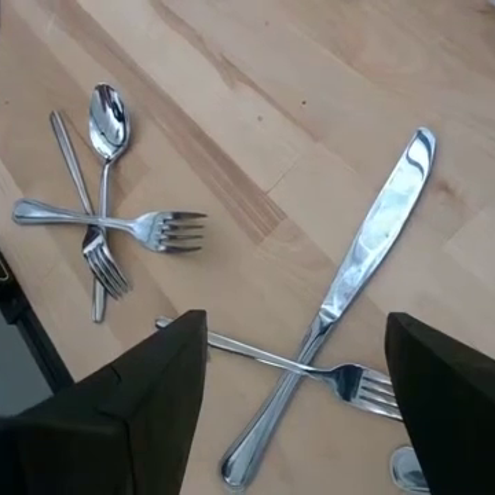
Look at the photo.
Q: With a tolerance of 1 in, is the gripper pointed at the knife at column 381, row 227?
A: No.
Q: With a tolerance of 2 in, is the gripper pointed at the fork at column 158, row 227?
A: No.
Q: Where along the depth axis is the spoon at column 109, row 121, counting from the camera?
A: 12.6 in.
Q: Is the gripper to the left of the spoon at column 109, row 121 in the image?
A: No.
Q: Along the approach axis only, how far from the fingertips to the fork at column 158, row 227?
A: 7.4 in.
Q: Estimate the distance from the camera to the knife at column 381, row 227.
A: 9.8 in.
